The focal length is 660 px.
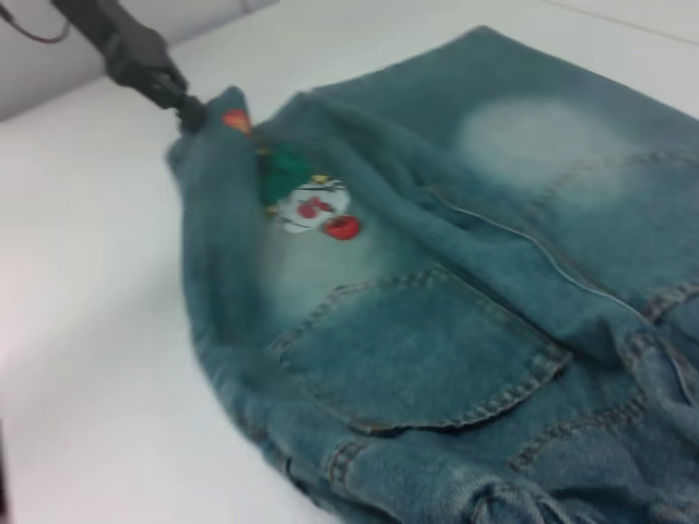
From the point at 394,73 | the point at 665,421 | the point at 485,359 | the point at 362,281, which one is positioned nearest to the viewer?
the point at 665,421

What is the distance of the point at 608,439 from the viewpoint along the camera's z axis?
0.279 metres

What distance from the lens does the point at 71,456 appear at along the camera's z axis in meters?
0.356

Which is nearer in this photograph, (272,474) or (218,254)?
(272,474)

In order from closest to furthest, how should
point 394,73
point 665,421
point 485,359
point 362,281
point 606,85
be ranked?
point 665,421 < point 485,359 < point 362,281 < point 606,85 < point 394,73

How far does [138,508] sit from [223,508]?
4.5 centimetres

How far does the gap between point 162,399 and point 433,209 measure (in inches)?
8.00

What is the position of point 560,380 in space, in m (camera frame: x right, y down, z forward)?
(0.096, 0.055, 0.312)

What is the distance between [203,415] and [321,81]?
377 millimetres

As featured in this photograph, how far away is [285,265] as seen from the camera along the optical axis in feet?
1.418

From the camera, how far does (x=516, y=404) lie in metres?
0.307

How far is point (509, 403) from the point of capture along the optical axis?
30.8 cm

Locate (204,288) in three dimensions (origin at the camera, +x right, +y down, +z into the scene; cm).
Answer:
(-9.3, 1.5, 40.8)

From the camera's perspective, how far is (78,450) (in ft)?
1.175

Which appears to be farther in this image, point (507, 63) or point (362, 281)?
point (507, 63)

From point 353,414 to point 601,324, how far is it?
0.126 meters

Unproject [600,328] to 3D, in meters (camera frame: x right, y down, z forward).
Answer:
(0.115, 0.030, 0.313)

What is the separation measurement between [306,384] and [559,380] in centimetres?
12.7

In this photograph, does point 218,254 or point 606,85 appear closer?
point 218,254

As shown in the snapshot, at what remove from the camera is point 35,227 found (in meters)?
0.556

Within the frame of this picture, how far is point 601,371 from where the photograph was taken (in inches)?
12.18

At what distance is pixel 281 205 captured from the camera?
48.6cm

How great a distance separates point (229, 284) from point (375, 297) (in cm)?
9.4
